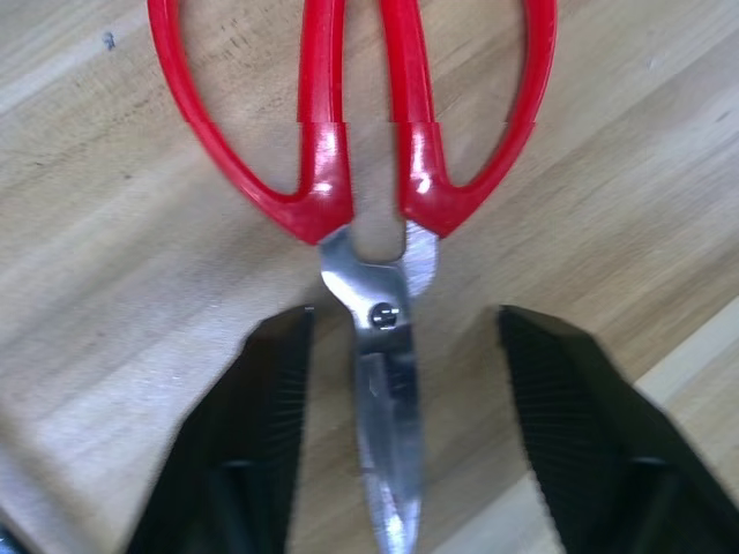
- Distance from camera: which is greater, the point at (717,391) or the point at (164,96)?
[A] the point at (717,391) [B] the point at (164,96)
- A
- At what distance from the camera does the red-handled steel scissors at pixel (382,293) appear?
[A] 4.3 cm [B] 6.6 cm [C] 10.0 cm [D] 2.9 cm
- C
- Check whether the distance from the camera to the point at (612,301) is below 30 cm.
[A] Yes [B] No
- A
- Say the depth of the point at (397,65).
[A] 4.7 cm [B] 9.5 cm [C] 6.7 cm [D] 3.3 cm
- B
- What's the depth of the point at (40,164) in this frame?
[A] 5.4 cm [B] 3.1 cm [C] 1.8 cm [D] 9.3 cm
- D
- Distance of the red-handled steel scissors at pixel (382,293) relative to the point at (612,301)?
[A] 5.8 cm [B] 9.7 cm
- A
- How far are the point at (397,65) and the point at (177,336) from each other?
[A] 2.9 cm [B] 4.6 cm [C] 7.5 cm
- C
